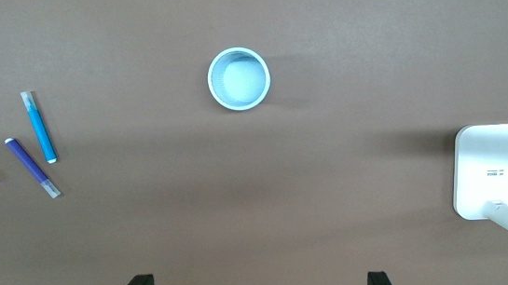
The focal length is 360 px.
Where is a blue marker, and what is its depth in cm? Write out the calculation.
Position in the image: (27, 97)
Edge pixels: (25, 91), (53, 162)
Apparent size = √((53 − 25)² + (162 − 91)²) = 76 px
Physical size ≈ 13.2 cm
Depth = focal length × physical size / apparent size = 360 × 13.2 / 76 = 62.5 cm
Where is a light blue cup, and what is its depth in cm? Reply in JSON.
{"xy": [239, 76], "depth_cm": 60.8}
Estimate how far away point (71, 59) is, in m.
0.620
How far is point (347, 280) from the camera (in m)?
0.683
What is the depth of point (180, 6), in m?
0.596
